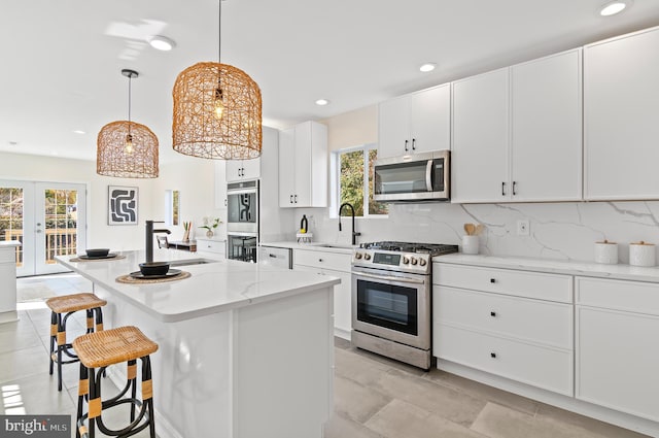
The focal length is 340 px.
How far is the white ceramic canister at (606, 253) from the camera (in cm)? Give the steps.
Edge pixels: (606, 239), (606, 264)
True size: about 17.0 cm
Apparent size = 264 - 239 = 25 px
Distance from the camera = focal length * true size / apparent size = 340 * 17.0 / 25 = 231.2 cm
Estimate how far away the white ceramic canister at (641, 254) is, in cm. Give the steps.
Edge pixels: (628, 254), (656, 254)
True size: about 18.4 cm
Apparent size = 656 - 628 = 28 px
Distance from the camera = focal length * true size / apparent size = 340 * 18.4 / 28 = 223.4 cm
